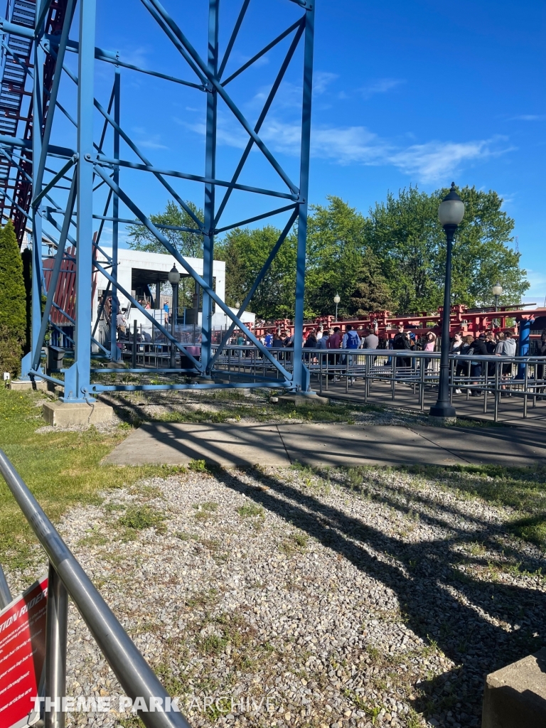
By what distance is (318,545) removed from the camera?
3.80 m

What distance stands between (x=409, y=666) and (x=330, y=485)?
272 centimetres

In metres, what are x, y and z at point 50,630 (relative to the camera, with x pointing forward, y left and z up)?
(1.36, 0.54, -0.64)

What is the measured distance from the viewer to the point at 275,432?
7.65 metres

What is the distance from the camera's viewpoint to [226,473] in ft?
18.3

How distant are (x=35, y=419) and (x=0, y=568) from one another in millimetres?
6720

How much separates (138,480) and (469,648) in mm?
3386

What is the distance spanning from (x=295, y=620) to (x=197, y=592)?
1.97ft

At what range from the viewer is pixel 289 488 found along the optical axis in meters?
5.10

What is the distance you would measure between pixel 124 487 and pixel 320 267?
62.7 meters

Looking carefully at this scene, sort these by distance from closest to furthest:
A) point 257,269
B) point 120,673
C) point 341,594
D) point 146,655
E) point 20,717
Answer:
1. point 120,673
2. point 20,717
3. point 146,655
4. point 341,594
5. point 257,269

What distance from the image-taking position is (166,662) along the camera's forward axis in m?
2.49

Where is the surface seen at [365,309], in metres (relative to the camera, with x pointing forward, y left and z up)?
(58.81, -9.65, 5.66)

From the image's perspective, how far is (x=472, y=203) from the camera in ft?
196

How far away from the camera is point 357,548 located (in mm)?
3758

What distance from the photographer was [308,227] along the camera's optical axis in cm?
6525

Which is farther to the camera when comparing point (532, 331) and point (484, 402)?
point (532, 331)

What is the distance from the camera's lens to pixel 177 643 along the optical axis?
2.64 metres

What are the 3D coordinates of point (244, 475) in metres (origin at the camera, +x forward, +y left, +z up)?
(5.49, 0.27, -1.09)

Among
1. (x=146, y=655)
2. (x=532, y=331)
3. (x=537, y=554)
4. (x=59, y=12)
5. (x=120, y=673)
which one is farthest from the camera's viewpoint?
(x=532, y=331)

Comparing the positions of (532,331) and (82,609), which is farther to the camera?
(532,331)

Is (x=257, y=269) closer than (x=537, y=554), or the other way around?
(x=537, y=554)

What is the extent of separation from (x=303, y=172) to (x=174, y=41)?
2.93 m
